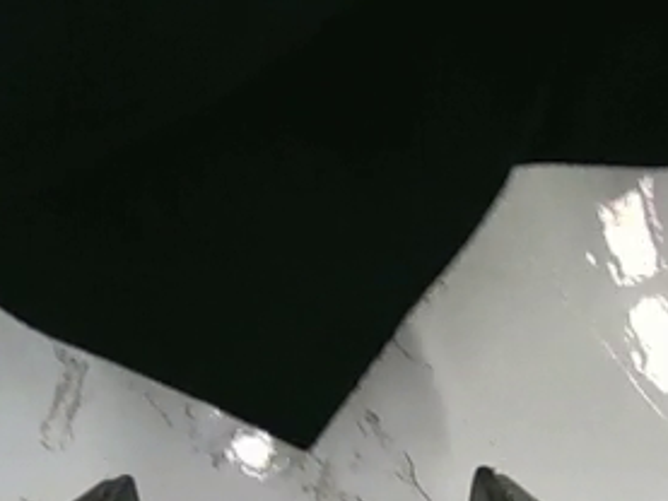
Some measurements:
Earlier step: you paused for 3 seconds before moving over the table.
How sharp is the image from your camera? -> Somewhat blurry and low-resolution
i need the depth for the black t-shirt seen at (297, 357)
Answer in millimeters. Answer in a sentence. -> It's roughly 153 millimetres from the lens.
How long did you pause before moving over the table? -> I paused for 3 seconds.
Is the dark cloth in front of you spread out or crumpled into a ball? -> Spread out
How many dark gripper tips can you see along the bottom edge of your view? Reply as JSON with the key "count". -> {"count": 2}
